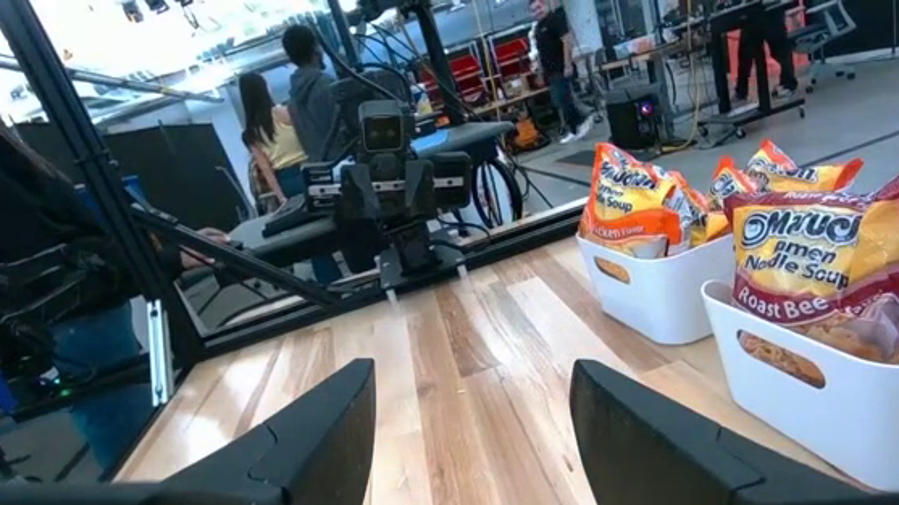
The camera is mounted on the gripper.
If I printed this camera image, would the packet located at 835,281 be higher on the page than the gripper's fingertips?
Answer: yes
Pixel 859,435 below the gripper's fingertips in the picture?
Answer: yes
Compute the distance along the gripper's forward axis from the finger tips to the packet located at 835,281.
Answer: approx. 137 mm
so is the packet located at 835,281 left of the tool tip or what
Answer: no
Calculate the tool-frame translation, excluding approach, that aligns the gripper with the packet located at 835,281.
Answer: 183 mm right; 26 mm down
